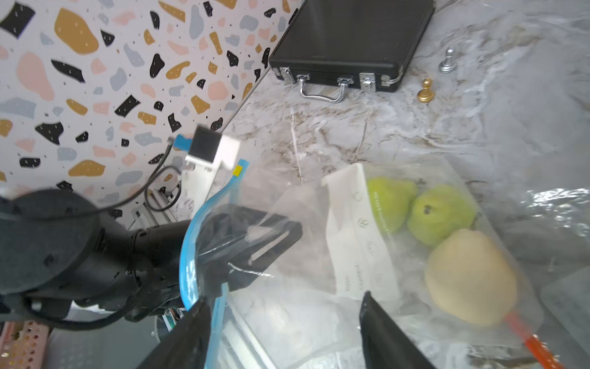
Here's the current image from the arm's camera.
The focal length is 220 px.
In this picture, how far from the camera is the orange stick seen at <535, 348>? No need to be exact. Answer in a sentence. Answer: Measured from the camera, the orange stick seen at <535, 348> is 9 inches away.
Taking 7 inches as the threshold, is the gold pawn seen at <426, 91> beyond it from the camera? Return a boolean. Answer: true
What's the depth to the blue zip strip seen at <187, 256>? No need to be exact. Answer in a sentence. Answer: The depth of the blue zip strip seen at <187, 256> is 7 inches.
